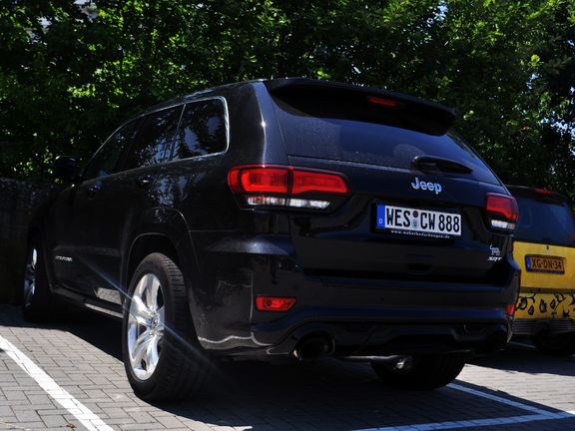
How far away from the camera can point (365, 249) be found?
367 centimetres

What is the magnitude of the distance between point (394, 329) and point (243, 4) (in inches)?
286

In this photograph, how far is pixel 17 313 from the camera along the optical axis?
776 centimetres

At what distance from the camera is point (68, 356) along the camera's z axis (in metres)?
5.57

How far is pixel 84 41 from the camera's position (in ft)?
30.4

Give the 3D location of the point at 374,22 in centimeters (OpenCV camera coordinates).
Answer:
(123, -271, 1005)

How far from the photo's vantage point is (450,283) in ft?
12.9

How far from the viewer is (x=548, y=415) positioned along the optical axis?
479cm

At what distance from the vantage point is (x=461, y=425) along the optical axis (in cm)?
434

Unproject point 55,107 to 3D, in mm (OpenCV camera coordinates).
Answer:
(-2908, -1357, 8953)

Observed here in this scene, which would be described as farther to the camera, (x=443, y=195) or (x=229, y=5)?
(x=229, y=5)

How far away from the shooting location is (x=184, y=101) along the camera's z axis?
482cm

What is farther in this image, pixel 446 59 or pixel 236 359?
pixel 446 59

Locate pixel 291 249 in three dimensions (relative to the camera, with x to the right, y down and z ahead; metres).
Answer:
(0.02, 0.17, 3.52)

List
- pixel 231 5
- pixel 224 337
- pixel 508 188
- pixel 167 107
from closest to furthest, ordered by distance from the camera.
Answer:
pixel 224 337 → pixel 167 107 → pixel 508 188 → pixel 231 5

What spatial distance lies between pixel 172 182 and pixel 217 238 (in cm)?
73

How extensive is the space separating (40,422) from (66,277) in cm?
232

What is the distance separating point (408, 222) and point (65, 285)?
11.1ft

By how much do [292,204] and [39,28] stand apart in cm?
723

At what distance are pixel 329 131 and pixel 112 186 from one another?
2.03m

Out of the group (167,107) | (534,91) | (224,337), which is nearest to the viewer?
(224,337)

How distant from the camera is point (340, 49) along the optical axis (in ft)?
35.4

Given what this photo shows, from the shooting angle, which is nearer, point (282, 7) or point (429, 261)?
point (429, 261)
